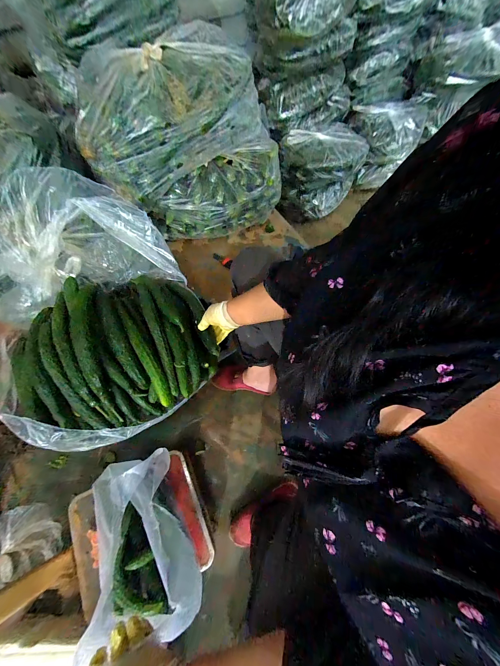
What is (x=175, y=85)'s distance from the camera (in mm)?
578

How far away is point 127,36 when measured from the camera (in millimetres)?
619

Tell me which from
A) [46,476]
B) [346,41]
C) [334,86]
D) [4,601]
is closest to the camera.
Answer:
[4,601]

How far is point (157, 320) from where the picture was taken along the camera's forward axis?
0.605 meters

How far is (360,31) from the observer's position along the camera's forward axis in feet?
3.248

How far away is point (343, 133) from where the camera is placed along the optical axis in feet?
3.404

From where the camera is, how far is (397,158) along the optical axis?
3.650 feet

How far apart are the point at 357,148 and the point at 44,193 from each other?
1159 mm

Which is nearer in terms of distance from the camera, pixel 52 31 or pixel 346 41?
pixel 52 31

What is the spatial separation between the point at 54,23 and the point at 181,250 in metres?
0.584

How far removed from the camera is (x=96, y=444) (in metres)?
0.524

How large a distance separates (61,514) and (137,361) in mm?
606

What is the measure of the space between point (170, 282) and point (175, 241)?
287mm

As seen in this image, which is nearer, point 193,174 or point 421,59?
point 193,174

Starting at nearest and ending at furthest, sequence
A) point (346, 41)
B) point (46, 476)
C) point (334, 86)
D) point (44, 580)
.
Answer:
1. point (44, 580)
2. point (46, 476)
3. point (346, 41)
4. point (334, 86)

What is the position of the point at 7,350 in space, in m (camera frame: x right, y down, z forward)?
(-0.599, 0.045, 0.564)

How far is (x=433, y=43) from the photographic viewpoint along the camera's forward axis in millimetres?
1119

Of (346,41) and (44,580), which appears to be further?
(346,41)

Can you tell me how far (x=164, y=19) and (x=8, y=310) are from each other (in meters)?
0.884

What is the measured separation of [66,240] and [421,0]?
67.76 inches

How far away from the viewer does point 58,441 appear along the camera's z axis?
1.604 feet

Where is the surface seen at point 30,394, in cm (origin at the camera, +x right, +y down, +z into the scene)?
(-46.9, 13.2, 48.6)

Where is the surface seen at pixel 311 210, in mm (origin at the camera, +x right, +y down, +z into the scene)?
(279, -555, 1076)
